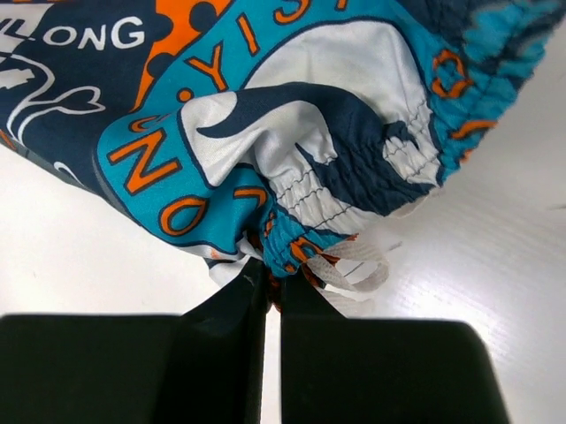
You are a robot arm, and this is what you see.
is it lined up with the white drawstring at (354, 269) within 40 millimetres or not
No
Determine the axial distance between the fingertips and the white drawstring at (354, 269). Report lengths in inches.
0.6
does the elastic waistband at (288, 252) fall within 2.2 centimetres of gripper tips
No
